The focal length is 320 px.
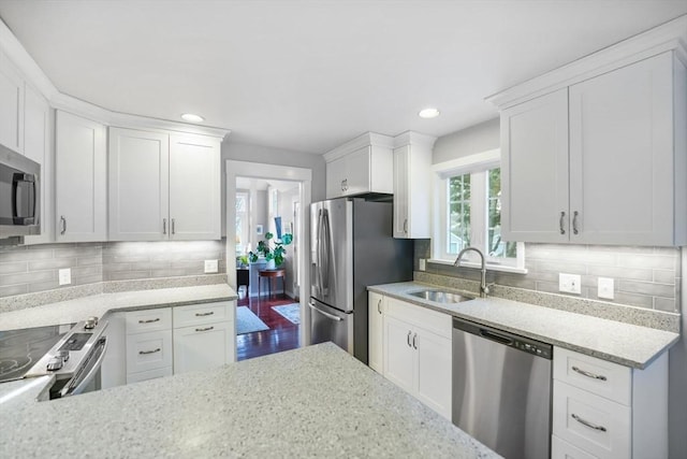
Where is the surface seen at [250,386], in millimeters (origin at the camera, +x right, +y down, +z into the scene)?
(-295, 497, 1022)

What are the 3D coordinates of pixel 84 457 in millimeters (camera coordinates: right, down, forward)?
(-560, 492, 696)

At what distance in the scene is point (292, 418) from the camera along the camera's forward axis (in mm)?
844

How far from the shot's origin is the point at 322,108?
2.29 m

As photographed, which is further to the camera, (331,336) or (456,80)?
(331,336)

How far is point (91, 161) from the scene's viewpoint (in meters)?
2.28

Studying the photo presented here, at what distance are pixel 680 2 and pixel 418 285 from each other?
2.33 metres

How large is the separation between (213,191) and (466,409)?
97.8 inches

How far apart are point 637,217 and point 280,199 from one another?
19.5 ft

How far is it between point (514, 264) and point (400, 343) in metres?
1.06

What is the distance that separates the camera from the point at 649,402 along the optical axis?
4.79 ft

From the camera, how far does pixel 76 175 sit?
2.19 meters

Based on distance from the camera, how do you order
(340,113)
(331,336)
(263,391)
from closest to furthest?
(263,391), (340,113), (331,336)

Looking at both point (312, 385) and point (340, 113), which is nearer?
point (312, 385)

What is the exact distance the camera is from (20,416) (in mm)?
880

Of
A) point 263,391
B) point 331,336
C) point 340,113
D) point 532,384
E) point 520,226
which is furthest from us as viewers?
point 331,336

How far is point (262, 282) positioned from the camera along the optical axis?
21.9 feet

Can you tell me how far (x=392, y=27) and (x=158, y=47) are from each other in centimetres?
110

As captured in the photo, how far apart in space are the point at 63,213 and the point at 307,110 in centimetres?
175

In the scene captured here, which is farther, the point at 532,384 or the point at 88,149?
the point at 88,149

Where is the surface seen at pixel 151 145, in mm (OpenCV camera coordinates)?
(-1508, -659, 2535)

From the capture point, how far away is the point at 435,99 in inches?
84.1

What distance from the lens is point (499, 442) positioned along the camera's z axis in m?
1.82
